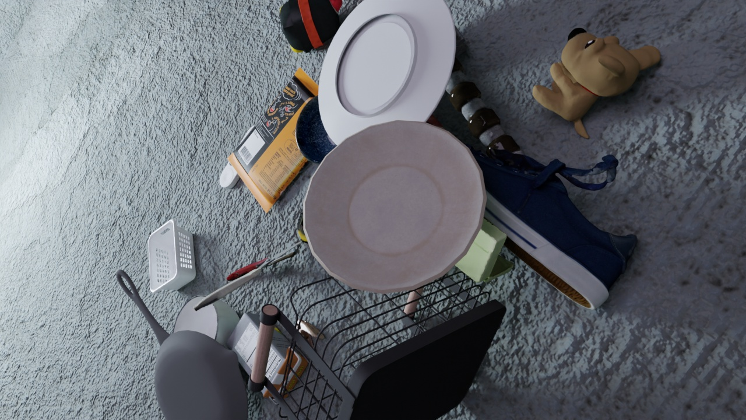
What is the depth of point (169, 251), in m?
0.996
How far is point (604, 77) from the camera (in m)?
0.567
